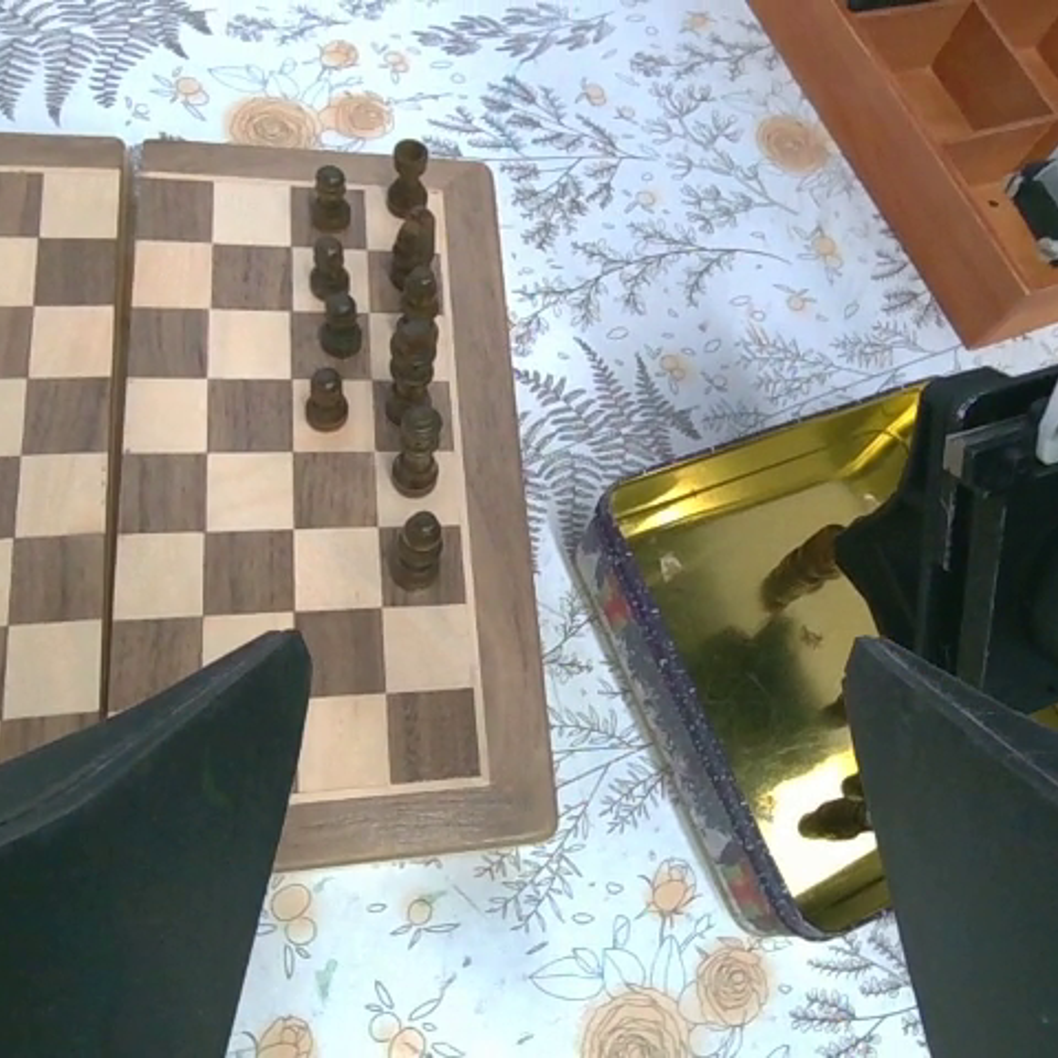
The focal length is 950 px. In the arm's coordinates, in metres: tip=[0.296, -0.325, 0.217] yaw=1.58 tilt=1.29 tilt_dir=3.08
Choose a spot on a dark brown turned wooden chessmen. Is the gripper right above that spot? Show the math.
Dark brown turned wooden chessmen: at (327, 408)
Going straight down, the gripper lands at: (459, 810)
Offset right in the picture ≈ -0.058 m
Offset up in the picture ≈ 0.139 m
Picture right, in the arm's axes = (cos(yaw), sin(yaw)) = (cos(1.58), sin(1.58)) = (-0.009, 1.000)
Picture up, in the arm's axes = (-sin(yaw), cos(yaw)) = (-1.000, -0.009)
Move = offset right × picture right + offset up × picture up = -0.058 × (-0.009, 1.000) + 0.139 × (-1.000, -0.009) = (-0.138, -0.059) m
New position = tip + move = (0.296, -0.325) + (-0.138, -0.059) = (0.158, -0.384) m
Length of the move = √((-0.138)² + (-0.059)²) = 0.150 m
Lined up (within 0.02 m)? 0.150 ≥ 0.02, so no
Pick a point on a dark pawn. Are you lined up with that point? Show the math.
Dark pawn: at (327, 188)
Going straight down, the gripper lands at: (459, 810)
Offset right in the picture ≈ -0.068 m
Offset up in the picture ≈ 0.229 m
Picture right, in the arm's axes = (cos(yaw), sin(yaw)) = (cos(1.58), sin(1.58)) = (-0.009, 1.000)
Picture up, in the arm's axes = (-sin(yaw), cos(yaw)) = (-1.000, -0.009)
Move = offset right × picture right + offset up × picture up = -0.068 × (-0.009, 1.000) + 0.229 × (-1.000, -0.009) = (-0.228, -0.070) m
New position = tip + move = (0.296, -0.325) + (-0.228, -0.070) = (0.068, -0.395) m
Length of the move = √((-0.228)² + (-0.070)²) = 0.239 m
Lined up (within 0.02 m)? 0.239 ≥ 0.02, so no
